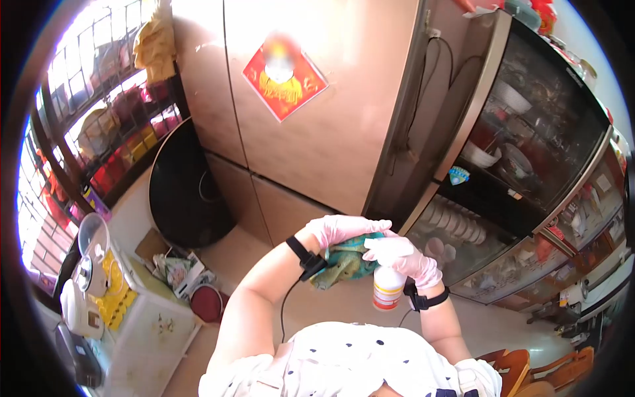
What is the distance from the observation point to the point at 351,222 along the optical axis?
384 mm

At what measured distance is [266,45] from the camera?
1.249ft

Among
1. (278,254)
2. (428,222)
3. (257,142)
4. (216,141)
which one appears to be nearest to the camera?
(278,254)

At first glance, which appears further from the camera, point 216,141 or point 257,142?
point 216,141

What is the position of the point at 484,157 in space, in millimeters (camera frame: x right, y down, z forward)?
(533, -151, 541)

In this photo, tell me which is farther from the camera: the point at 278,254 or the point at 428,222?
the point at 428,222

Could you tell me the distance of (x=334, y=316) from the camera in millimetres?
1324

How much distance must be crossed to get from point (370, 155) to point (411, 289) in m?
0.363

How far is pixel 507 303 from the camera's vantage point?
1146 millimetres

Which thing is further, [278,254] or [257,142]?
[257,142]

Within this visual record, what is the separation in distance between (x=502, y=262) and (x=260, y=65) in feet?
4.786

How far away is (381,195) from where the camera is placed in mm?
1434

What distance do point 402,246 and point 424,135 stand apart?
0.816 metres

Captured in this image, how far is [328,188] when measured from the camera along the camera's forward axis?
0.667 meters

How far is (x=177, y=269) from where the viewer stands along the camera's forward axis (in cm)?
85.3

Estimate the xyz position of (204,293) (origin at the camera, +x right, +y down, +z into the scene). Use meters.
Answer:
(-0.748, 0.550, 0.968)

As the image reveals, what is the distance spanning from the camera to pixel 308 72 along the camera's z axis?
40.0cm

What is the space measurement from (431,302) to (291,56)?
0.631 meters

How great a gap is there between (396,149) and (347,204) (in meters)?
0.602

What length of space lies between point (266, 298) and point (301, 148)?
42.4cm

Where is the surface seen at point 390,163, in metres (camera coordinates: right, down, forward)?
(0.363, -0.225, 1.161)

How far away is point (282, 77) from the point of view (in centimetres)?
43.7

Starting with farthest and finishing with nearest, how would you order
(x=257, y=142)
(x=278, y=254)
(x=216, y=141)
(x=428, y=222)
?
(x=428, y=222) → (x=216, y=141) → (x=257, y=142) → (x=278, y=254)
